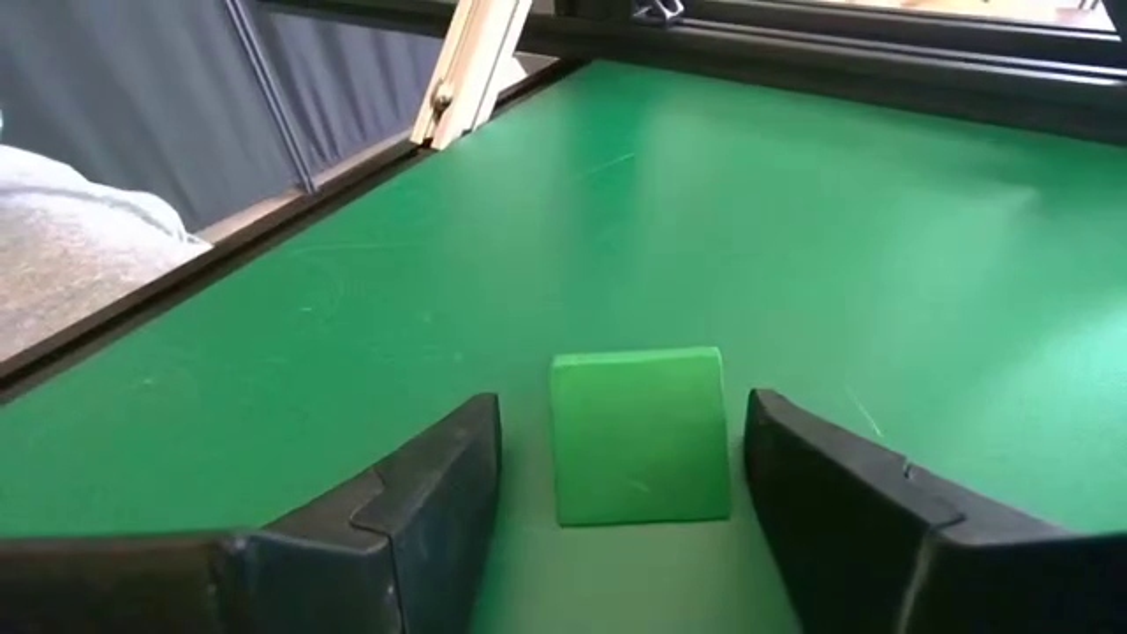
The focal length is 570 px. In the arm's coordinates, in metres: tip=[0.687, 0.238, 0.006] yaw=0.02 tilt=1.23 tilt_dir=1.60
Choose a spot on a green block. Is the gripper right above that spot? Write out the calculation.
Green block: pixel (638, 434)
Where the gripper would land: (629, 413)
Error right in the image: about 0.001 m
Error up in the image: about -0.008 m
Image right, in the arm's axes = (cos(yaw), sin(yaw)) = (cos(0.02), sin(0.02)) = (1.000, 0.020)
Image up, in the arm's axes = (-sin(yaw), cos(yaw)) = (-0.020, 1.000)
Move = error right * image right + error up * image up = 0.001 * (1.000, 0.020) + (-0.008) * (-0.020, 1.000) = (0.001, -0.008) m
New position = tip + move = (0.687, 0.238) + (0.001, -0.008) = (0.688, 0.230) m
Distance to move = sqrt(0.001^2 + (-0.008)^2) = 0.008 m
Lined up (within 0.02 m)? 0.008 < 0.02, so yes
